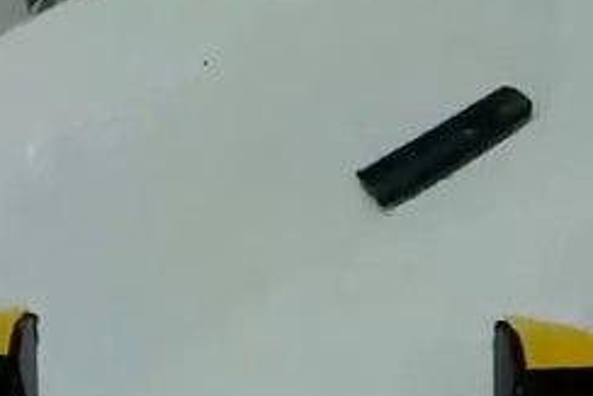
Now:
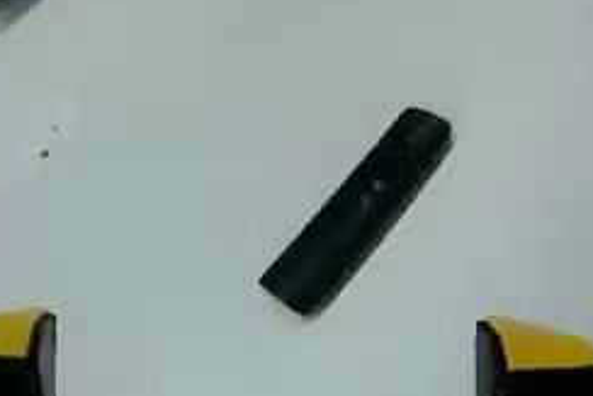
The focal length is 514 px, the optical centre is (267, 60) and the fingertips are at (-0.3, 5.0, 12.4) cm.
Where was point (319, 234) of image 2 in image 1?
[415, 151]
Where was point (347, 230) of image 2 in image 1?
[437, 153]
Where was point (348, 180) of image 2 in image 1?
[444, 123]
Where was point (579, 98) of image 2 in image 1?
out of view
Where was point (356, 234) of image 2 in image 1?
[442, 159]
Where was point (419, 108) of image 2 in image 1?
[513, 87]
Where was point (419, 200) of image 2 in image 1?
[495, 151]
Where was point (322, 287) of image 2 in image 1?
[406, 189]
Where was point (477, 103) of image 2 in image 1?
[561, 98]
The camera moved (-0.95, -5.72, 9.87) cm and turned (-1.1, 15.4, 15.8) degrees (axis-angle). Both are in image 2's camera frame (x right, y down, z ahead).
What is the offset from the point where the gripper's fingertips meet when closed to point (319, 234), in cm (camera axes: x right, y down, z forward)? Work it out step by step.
Same point in image 1: (415, 151)
Lens distortion: small
Corrected for the turn = (415, 151) rotated by (1.1, -15.4, -15.8) degrees = (291, 114)
Parallax in y = 114 - 234 = -120 px
Pixels from centre = 114 - 60 = 54 px
Depth = (focal length × move down - pixels from centre × move ahead) / parallax = (514 × (-5.72) - 54 × 9.87) / (-120) = (-2940.08 - 532.98) / (-120) = -3473.06 / (-120) = 28.9 cm
Right of the camera ≈ 3.1 cm
Down from the camera ≈ 10.2 cm
Offset = (right, down, depth) - fingertips = (3.1, 10.2, 28.9) - (-0.3, 5.0, 12.4) = (3.4, 5.2, 16.5) cm
Between the fingers? no
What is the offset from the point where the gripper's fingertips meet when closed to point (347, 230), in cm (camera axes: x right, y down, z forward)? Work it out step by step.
Same point in image 1: (437, 153)
Lens distortion: small
Corrected for the turn = (437, 153) rotated by (1.1, -15.4, -15.8) degrees = (311, 110)
Parallax in y = 110 - 230 = -120 px
Pixels from centre = 110 - 60 = 50 px
Depth = (focal length × move down - pixels from centre × move ahead) / parallax = (514 × (-5.72) - 50 × 9.87) / (-120) = (-2940.08 - 493.5) / (-120) = -3433.58 / (-120) = 28.6 cm
Right of the camera ≈ 4.6 cm
Down from the camera ≈ 9.9 cm
Offset = (right, down, depth) - fingertips = (4.6, 9.9, 28.6) - (-0.3, 5.0, 12.4) = (4.9, 4.9, 16.2) cm
Between the fingers? no
